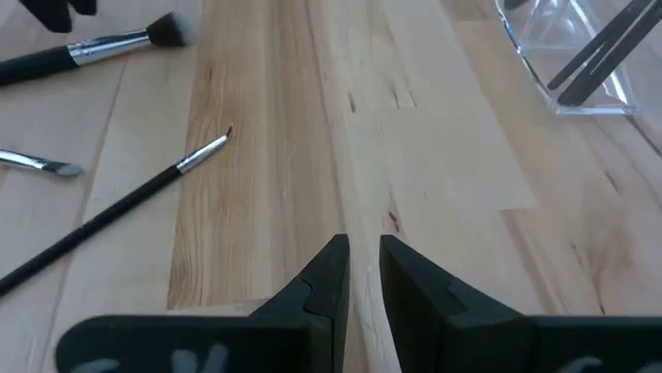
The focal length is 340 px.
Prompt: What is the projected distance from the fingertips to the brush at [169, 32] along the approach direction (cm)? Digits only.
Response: 13.8

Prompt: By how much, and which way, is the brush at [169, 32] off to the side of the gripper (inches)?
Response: left: 4.5

